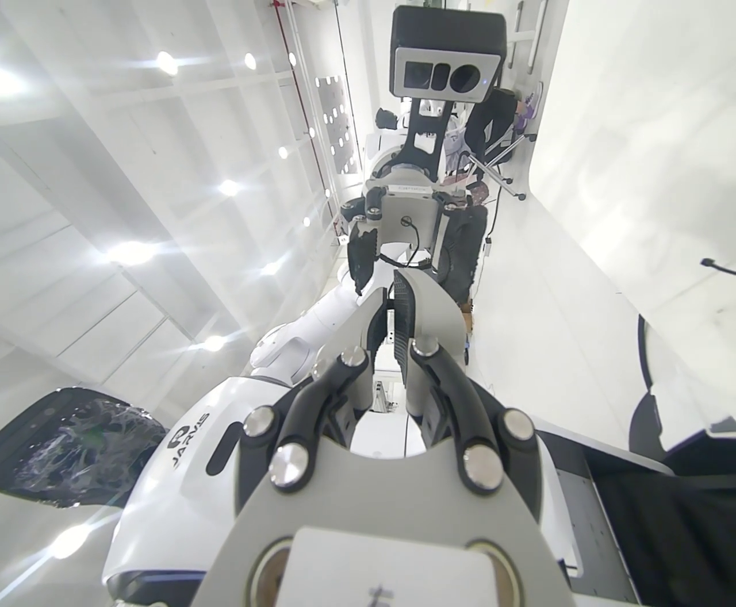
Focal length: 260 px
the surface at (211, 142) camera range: 14.4ft.
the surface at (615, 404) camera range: 4.1ft.
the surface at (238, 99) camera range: 15.5ft.
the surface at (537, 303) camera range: 6.9ft.
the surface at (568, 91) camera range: 1.4ft.
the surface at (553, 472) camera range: 1.1ft.
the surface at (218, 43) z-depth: 14.3ft.
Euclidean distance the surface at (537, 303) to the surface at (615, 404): 3.2ft.
